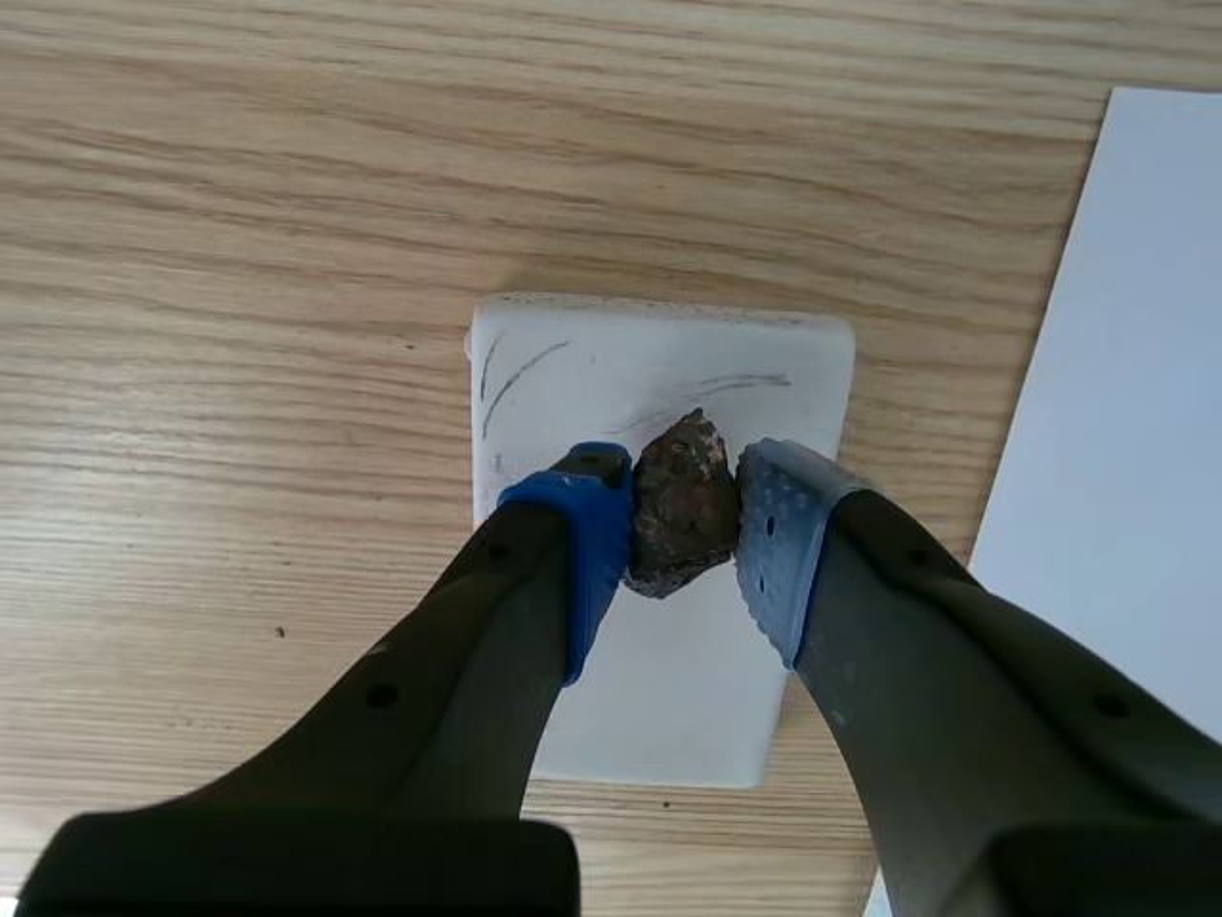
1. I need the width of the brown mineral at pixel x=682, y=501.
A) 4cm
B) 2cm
B) 2cm
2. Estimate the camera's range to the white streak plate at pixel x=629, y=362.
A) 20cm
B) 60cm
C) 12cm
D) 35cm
C) 12cm
